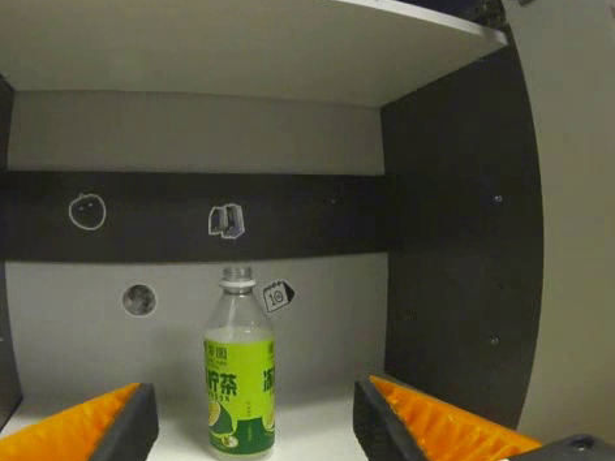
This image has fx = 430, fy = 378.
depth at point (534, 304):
34 centimetres
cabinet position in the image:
(198, 29)
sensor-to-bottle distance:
34 centimetres
